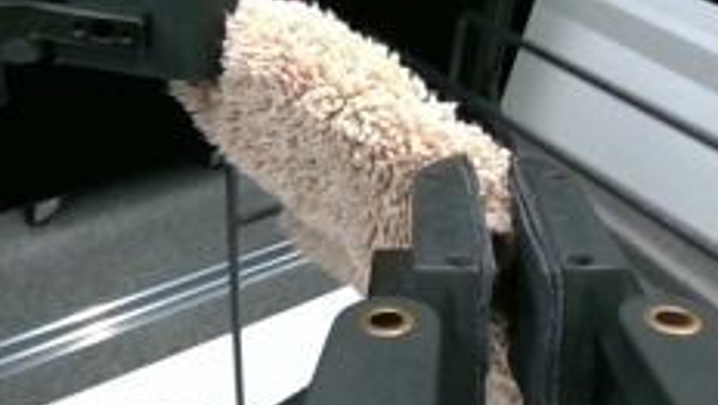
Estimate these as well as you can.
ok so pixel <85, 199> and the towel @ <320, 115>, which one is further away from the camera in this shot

It's pixel <85, 199>.

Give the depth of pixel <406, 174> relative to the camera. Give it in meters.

Close to 0.117 meters.

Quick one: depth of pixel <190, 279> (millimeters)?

Estimated at 1426 millimeters.

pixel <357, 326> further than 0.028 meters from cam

Yep.

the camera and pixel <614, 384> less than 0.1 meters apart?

Yep.

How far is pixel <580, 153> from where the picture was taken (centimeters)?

Roughly 162.1 centimeters from the viewpoint.

